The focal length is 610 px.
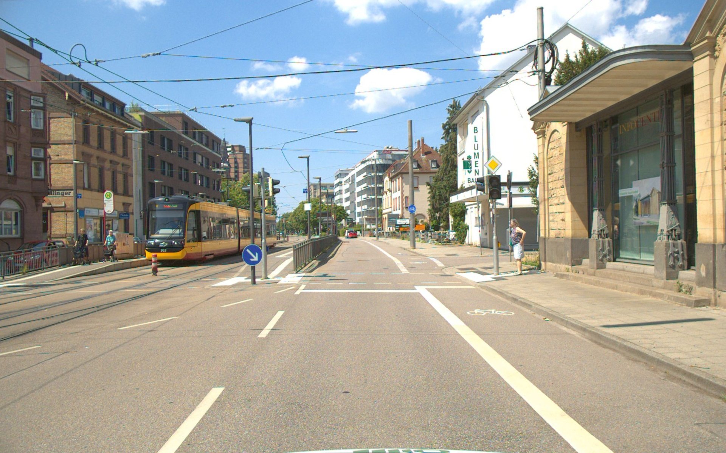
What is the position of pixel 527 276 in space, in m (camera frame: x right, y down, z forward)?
(4.84, 1.56, 18.62)

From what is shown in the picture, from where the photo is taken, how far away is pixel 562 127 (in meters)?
17.7

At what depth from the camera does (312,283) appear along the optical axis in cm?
1819

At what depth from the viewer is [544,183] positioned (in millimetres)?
19435

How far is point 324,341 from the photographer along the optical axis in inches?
344

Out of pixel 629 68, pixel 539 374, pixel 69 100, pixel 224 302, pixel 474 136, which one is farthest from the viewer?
pixel 69 100

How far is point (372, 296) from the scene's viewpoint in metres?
14.6

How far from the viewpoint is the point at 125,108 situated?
204 feet

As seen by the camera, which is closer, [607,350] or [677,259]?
[607,350]

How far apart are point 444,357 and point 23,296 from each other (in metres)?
14.5

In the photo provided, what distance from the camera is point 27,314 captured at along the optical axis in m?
13.0

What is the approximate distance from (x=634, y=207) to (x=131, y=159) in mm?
58779

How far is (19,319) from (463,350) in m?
9.15

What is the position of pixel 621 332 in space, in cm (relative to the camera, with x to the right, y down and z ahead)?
(369, 152, 890)

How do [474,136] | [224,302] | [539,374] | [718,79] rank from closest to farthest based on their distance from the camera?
[539,374] < [718,79] < [224,302] < [474,136]

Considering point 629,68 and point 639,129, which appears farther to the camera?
point 639,129

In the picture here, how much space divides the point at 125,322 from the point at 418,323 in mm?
5276

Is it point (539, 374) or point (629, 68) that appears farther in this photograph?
point (629, 68)

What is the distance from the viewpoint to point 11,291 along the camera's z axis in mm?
18915

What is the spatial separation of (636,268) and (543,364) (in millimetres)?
7823

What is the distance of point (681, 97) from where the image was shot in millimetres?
12409

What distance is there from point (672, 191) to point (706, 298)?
2467mm

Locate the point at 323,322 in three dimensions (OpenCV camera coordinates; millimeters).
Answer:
(-799, 1654, 10648)
